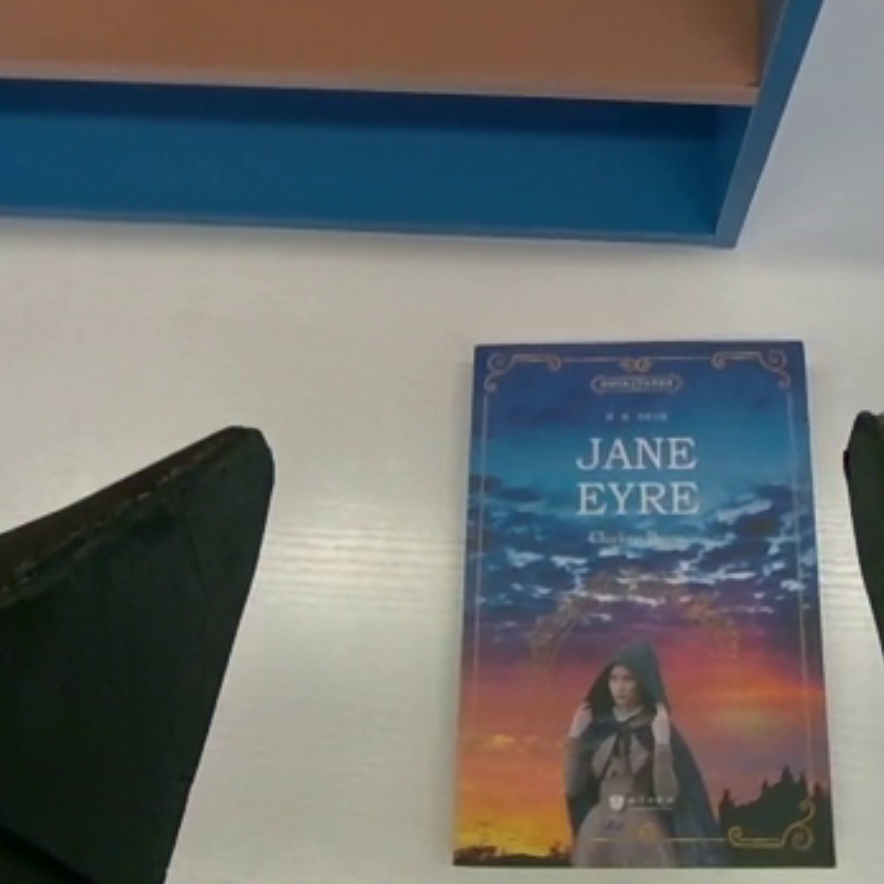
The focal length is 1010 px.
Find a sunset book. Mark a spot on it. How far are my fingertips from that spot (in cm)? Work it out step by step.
Where the fingertips would meet: pixel (555, 445), depth ~ 14.9 cm
Sunset book: pixel (645, 727), depth ~ 38.9 cm
Ahead = object depth - fingertip depth = 38.9 - 14.9 = 24.0 cm
Right of the fingertips ~ 2.7 cm
Down from the fingertips ~ 14.1 cm
Distance = sqrt(ahead**2 + right**2 + down**2) = sqrt(24.0**2 + 2.7**2 + 14.1**2) = 28.0 cm
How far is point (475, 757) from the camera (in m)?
0.386
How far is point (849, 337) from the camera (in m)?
0.471
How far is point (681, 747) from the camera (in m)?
0.386
